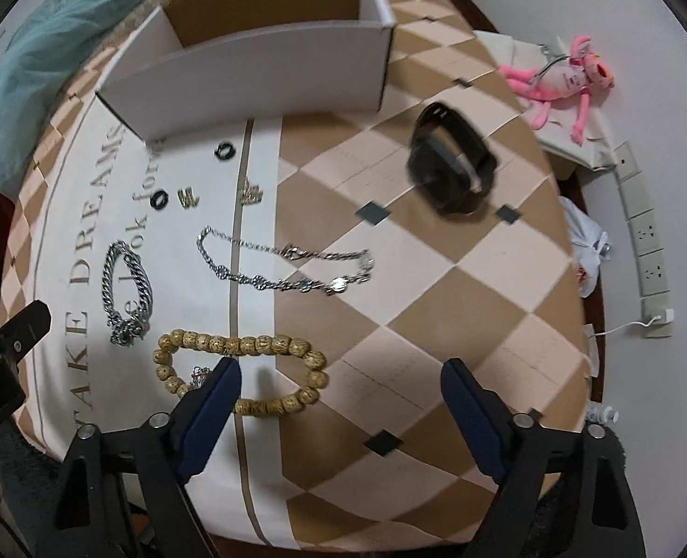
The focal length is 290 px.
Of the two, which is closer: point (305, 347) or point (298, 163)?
point (305, 347)

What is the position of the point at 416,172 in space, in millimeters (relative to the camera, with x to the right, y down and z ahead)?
(40, -58, 144)

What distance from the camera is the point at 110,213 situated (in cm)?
15.3

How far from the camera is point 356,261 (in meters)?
0.15

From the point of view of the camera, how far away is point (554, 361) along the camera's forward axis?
124mm

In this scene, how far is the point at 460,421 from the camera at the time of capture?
8.7 cm

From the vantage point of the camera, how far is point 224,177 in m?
0.16

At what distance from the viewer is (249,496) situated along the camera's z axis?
121 millimetres

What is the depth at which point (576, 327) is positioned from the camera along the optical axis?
12.8 cm

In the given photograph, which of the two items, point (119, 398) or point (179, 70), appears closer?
point (179, 70)

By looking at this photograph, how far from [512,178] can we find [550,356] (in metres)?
0.11

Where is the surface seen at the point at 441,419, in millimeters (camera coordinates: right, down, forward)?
(49, 70, 125)

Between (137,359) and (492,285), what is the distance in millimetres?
210

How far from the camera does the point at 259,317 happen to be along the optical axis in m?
0.14

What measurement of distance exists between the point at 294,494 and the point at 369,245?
142 mm

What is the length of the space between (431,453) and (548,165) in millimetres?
206

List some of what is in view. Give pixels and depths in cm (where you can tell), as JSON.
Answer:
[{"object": "wooden bead bracelet", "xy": [245, 370]}, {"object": "thin silver chain", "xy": [287, 268]}, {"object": "black band", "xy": [452, 173]}, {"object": "pink soft toy", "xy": [561, 80]}, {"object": "open white box", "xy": [259, 62], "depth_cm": 11.4}, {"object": "thick silver chain bracelet", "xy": [127, 289]}]
